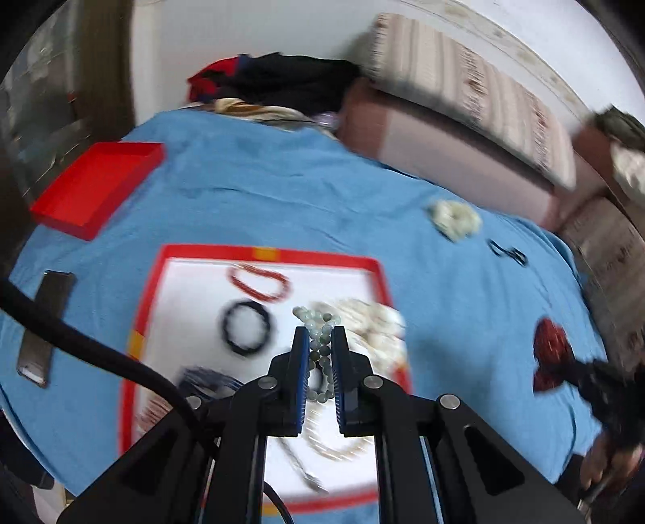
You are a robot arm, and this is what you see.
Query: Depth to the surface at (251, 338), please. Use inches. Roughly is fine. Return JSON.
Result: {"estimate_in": 9}
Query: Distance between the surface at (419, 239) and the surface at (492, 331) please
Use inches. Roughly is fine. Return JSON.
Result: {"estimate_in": 8}
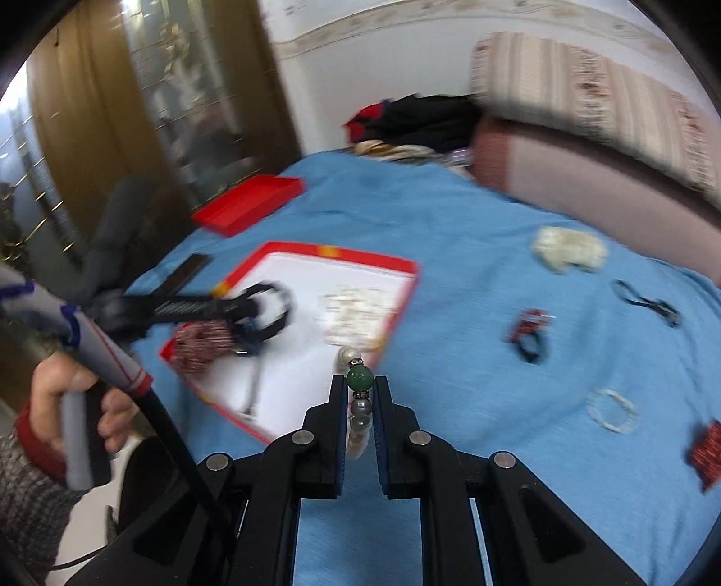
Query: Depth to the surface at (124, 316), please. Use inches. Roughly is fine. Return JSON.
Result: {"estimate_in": 4}
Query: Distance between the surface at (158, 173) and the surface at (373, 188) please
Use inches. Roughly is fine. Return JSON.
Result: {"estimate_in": 31}
